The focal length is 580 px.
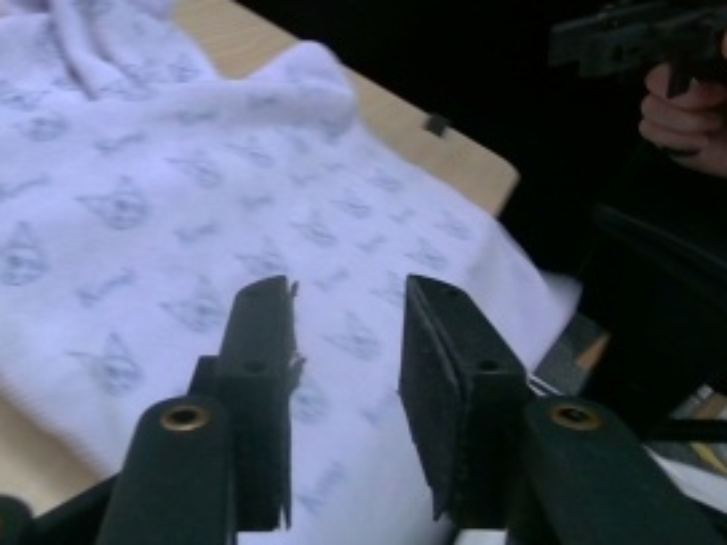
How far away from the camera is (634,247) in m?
0.448

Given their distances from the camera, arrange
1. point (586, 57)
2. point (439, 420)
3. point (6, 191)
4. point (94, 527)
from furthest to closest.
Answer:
point (586, 57) > point (6, 191) > point (439, 420) > point (94, 527)

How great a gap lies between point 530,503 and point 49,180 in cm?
24.8

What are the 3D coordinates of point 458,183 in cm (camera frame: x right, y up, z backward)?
(7.4, 7.2, -48.3)

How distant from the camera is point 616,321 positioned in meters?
0.520

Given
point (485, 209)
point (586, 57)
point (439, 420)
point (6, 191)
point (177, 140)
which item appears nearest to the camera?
point (439, 420)

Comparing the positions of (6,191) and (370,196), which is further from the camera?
(370,196)

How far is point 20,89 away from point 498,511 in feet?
1.188

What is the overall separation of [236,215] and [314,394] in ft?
0.368

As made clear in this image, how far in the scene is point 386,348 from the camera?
0.288m

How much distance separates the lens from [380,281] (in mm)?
324

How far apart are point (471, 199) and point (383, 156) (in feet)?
0.261

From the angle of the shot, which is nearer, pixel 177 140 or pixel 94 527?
pixel 94 527

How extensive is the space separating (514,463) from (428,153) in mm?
445

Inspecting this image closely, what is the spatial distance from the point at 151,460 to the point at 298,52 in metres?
0.443

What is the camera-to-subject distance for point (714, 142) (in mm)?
441

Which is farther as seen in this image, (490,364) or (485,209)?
(485,209)

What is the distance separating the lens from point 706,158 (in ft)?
1.471

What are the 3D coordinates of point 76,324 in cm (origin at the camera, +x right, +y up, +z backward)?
(-11.3, -2.0, -21.5)

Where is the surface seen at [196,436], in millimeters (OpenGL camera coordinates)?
(-19, -19, -64)

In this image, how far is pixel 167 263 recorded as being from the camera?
259mm

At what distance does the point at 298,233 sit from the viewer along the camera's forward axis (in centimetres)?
32.5

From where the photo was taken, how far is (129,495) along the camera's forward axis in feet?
0.178
